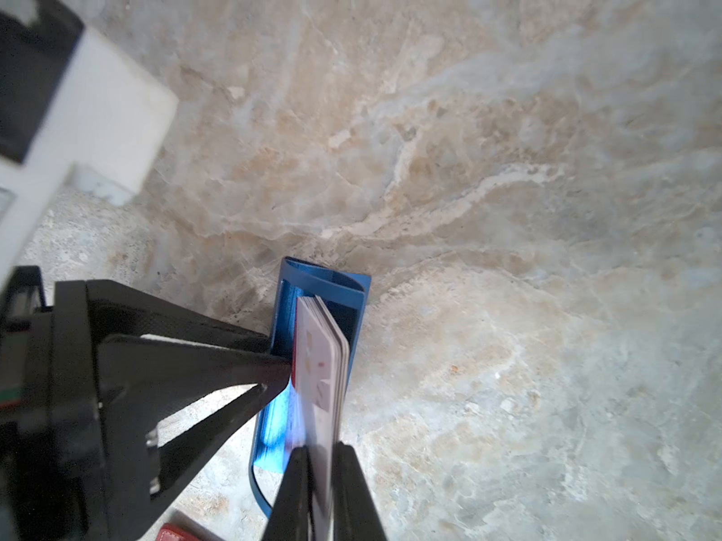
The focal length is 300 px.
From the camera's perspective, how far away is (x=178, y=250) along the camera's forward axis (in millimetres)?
157

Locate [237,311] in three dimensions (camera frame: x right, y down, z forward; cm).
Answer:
(-6.9, 2.2, 15.9)

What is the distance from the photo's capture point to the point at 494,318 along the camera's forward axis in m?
0.15

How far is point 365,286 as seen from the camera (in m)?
0.15

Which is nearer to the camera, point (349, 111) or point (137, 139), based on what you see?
point (137, 139)

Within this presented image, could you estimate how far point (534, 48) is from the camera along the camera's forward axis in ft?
0.47

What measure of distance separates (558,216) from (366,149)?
9.1 cm

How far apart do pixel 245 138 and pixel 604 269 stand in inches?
6.99

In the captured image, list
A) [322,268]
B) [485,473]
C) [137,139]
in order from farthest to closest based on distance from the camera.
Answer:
[485,473]
[322,268]
[137,139]

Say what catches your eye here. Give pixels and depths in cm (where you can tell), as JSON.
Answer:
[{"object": "blue stand", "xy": [280, 421], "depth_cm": 14.5}, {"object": "marble table", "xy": [514, 235], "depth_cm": 15.1}, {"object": "pale card", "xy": [320, 355]}]

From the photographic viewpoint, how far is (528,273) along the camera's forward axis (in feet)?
0.50

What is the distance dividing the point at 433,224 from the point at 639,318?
0.10 metres

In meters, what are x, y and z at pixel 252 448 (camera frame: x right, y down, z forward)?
(-0.059, 0.090, 0.152)

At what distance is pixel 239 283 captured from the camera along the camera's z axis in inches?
6.20

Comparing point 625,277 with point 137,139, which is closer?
point 137,139

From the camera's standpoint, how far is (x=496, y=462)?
0.534 feet

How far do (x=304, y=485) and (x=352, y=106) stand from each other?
0.14 m

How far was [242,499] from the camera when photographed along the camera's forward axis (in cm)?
17.1
